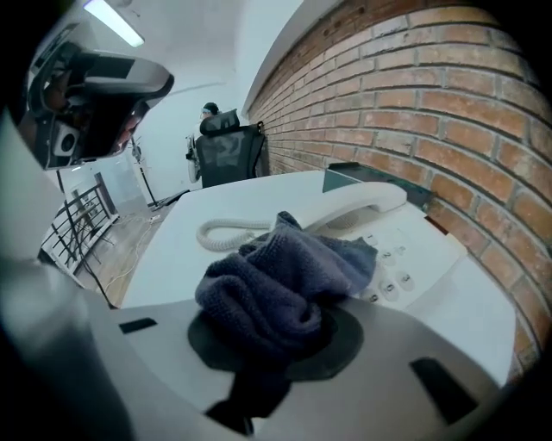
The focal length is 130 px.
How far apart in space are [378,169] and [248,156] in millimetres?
830

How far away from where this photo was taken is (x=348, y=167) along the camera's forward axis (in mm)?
336

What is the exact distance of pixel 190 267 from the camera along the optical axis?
0.543 feet

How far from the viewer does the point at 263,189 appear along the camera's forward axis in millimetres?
403

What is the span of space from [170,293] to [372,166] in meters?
0.542

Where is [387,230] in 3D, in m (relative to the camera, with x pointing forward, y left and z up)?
(0.128, -0.129, -0.012)

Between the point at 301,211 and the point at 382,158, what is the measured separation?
1.138 ft

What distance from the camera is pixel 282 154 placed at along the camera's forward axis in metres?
0.992

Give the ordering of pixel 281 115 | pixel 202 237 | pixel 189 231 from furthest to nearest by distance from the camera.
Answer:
pixel 281 115, pixel 189 231, pixel 202 237

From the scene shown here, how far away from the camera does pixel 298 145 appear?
2.361ft

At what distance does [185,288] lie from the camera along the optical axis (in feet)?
0.447

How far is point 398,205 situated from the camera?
5.53 inches

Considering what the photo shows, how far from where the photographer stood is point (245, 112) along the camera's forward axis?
1.938m

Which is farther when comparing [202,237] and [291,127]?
[291,127]

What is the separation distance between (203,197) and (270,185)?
0.746 ft

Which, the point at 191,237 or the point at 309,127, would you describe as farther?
the point at 309,127

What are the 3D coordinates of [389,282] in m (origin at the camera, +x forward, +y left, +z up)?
(0.090, -0.100, -0.057)

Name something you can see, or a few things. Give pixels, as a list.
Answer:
- white telephone [431,267]
- bunched dark cloth [276,276]
